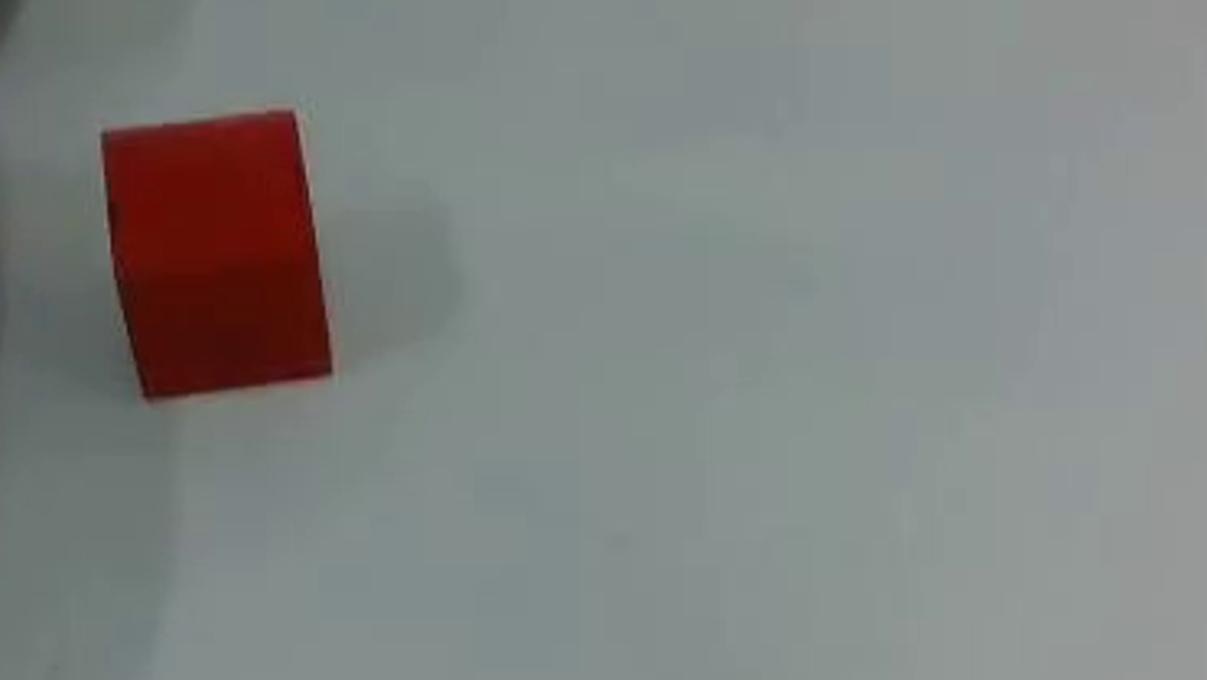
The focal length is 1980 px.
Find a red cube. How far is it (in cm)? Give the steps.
Location: (219, 252)
Edge pixels: (197, 122), (233, 389)
Span in the image = sqrt((233 - 197)^2 + (389 - 122)^2) = 269 px
Actual span: about 6.7 cm
Distance from the camera = focal length * actual span / span in the image = 1980 * 6.7 / 269 = 49.3 cm
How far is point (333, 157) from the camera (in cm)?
55.6
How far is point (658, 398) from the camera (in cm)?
50.1
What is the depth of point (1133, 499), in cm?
47.7
